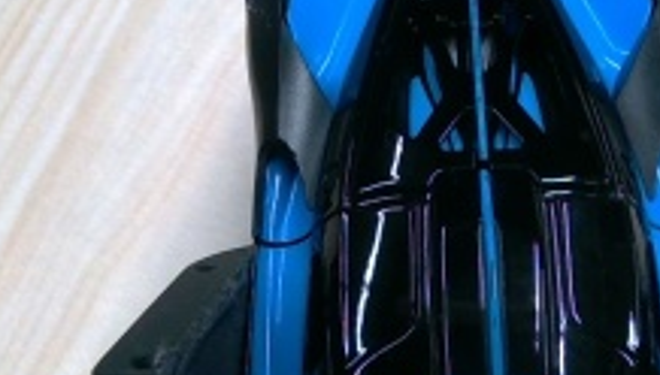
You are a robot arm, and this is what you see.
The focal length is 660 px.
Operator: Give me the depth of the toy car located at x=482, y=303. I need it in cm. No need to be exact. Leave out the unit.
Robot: 7
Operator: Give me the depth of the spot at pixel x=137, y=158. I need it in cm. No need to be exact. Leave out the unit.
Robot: 16
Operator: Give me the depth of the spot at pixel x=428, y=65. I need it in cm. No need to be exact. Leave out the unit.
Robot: 9
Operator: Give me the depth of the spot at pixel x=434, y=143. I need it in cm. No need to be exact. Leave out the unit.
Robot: 8
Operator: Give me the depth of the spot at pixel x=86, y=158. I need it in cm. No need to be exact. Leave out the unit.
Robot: 16
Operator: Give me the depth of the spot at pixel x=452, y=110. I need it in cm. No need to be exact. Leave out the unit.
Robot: 8
